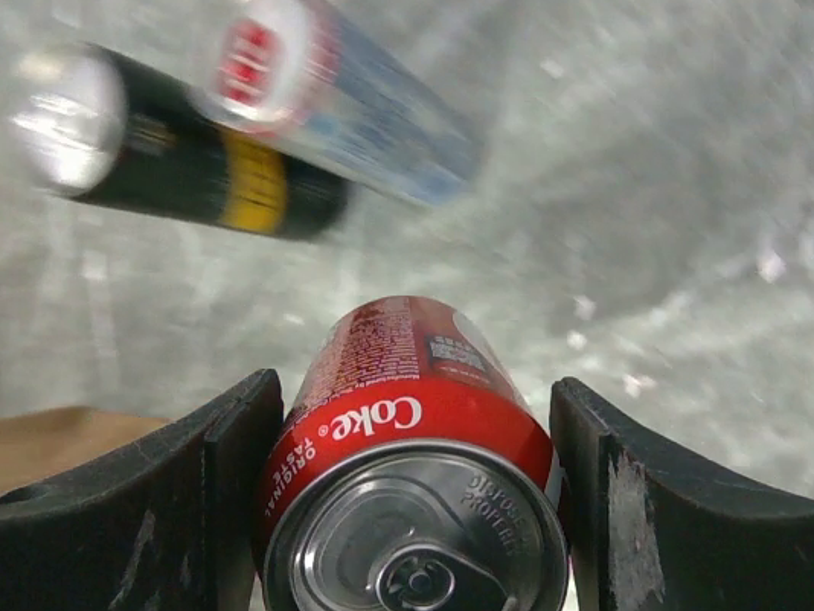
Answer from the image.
Is the purple can at [288, 75]'s width under 8.3 cm? -> yes
How much distance separates the camera from the purple can at [288, 75]? Tell me briefly. -> The depth of the purple can at [288, 75] is 18.4 cm.
If I'm looking through this camera, how far away is the red Coke can at [413, 552]? Tell me briefly. -> Measured from the camera, the red Coke can at [413, 552] is 9.7 cm away.
How far back from the lens is the black can at [108, 130]? Tell me briefly. -> From the viewpoint of this photo, the black can at [108, 130] is 20.1 cm away.
